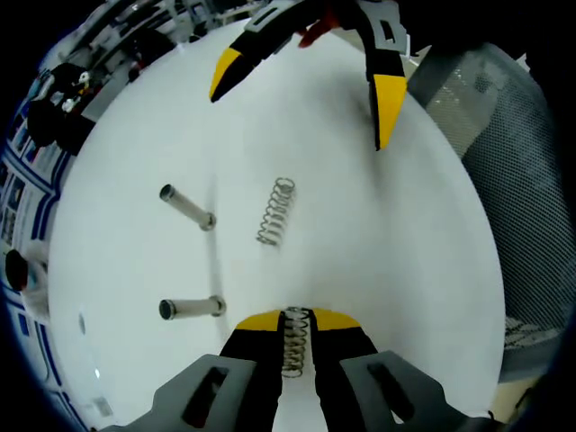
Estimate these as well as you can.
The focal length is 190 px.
Depth of the held spring at [292, 346] from the viewer?
a) 65 mm b) 107 mm
b
Checking: how far is the held spring at [292, 346] from the spot at [376, 271]?
a) 511 mm b) 146 mm c) 78 mm d) 273 mm
c
what's the real distance the spot at [198, 306] to the spot at [398, 145]
a) 411 mm b) 215 mm
b
